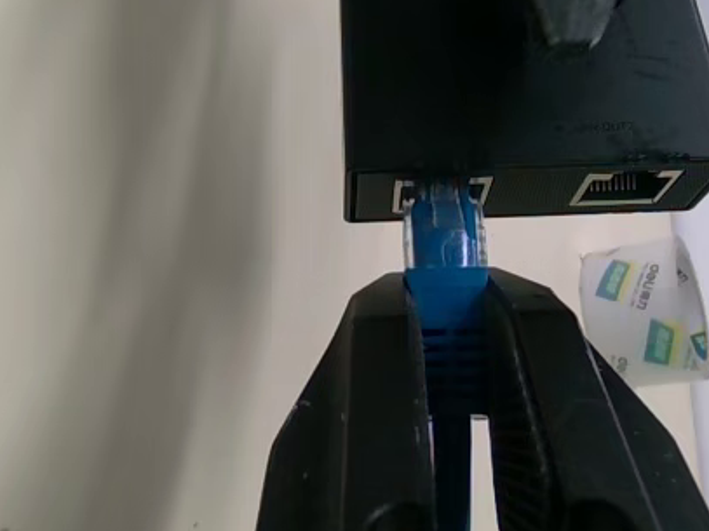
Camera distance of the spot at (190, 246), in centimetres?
About 16.1 cm
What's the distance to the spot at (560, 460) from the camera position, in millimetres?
About 61 mm
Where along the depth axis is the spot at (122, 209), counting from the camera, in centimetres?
About 14.5 cm
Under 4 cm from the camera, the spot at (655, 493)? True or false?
False
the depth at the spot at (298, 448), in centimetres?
About 6.8 cm
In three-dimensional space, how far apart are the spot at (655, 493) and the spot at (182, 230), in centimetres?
About 12.2 cm
